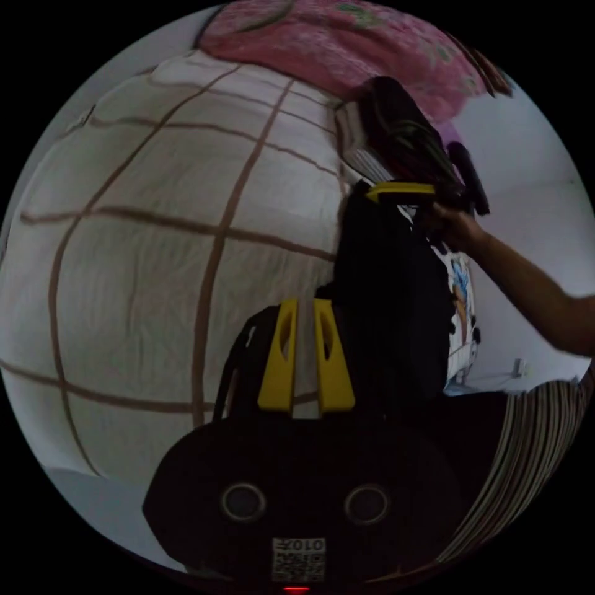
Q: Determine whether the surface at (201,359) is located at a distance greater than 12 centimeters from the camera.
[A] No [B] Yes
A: [B] Yes
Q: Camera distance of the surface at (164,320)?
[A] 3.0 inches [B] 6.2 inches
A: [B] 6.2 inches
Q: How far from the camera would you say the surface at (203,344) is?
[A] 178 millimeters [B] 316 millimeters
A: [A] 178 millimeters
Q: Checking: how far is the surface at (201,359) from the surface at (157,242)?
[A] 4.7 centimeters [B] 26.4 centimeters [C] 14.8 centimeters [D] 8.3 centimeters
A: [C] 14.8 centimeters
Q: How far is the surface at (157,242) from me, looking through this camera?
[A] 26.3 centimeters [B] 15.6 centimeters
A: [B] 15.6 centimeters
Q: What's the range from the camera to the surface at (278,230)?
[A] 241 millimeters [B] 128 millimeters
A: [A] 241 millimeters
